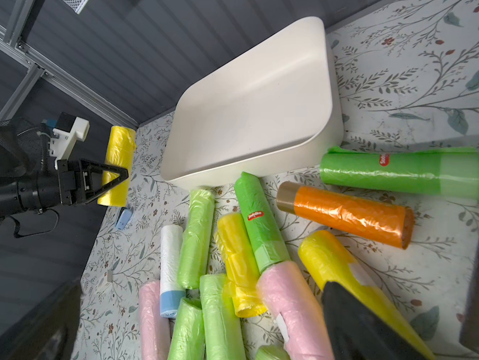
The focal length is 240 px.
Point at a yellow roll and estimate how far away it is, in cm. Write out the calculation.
Location: (232, 237)
Edges: (226, 268), (256, 261)
Size in pixels = √((256 − 226)² + (268 − 261)²) = 31 px
Actual size ≈ 4.3 cm
Depth = focal length × actual size / size in pixels = 240 × 4.3 / 31 = 33.3 cm
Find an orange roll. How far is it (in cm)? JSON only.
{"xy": [379, 221], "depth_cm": 25.7}
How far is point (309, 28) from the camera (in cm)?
43.2
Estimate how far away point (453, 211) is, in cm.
25.4
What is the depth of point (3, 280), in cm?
66.0
